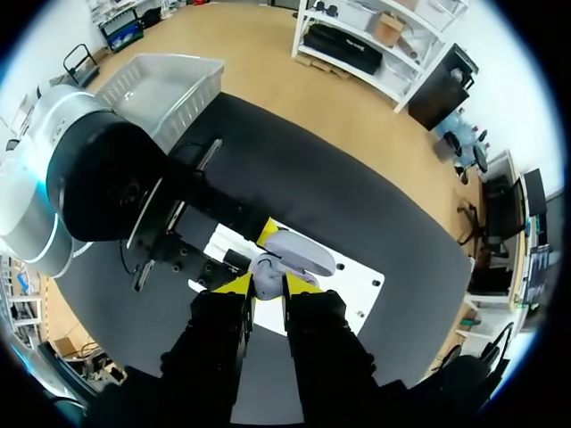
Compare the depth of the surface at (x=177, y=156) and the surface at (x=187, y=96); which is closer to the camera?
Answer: surface at (x=187, y=96)
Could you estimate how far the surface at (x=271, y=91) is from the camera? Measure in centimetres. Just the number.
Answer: 128.4
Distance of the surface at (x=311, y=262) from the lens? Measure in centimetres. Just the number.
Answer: 10.9
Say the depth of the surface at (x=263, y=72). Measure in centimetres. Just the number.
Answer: 133.0
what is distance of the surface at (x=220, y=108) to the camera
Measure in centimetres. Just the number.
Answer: 34.1
